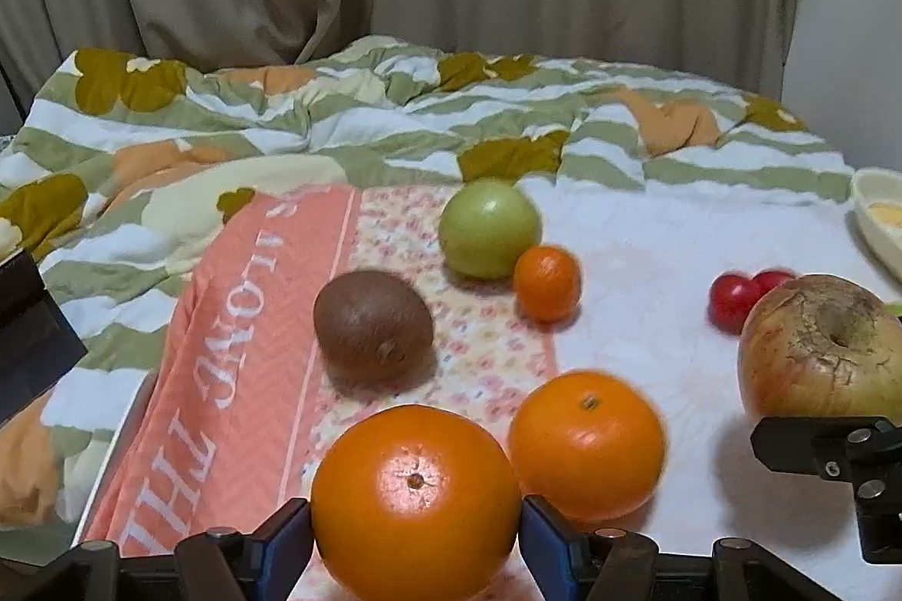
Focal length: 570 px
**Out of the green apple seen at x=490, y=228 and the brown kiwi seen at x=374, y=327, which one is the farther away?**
The green apple

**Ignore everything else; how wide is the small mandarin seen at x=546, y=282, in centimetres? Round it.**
3 centimetres

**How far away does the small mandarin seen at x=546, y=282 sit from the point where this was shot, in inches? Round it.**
10 inches

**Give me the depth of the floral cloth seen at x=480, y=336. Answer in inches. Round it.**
11 inches

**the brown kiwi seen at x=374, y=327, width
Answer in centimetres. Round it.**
5 centimetres

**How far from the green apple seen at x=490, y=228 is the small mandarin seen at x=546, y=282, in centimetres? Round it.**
4 centimetres

